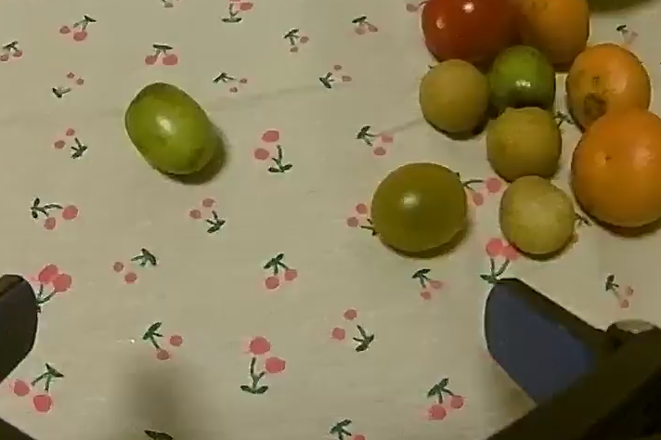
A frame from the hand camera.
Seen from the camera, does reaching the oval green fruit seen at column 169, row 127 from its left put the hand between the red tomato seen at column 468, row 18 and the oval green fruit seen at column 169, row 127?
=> no
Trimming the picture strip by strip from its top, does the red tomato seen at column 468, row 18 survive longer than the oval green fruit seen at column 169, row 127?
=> no
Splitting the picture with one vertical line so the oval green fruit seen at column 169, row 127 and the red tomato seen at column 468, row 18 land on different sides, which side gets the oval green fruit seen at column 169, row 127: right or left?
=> left
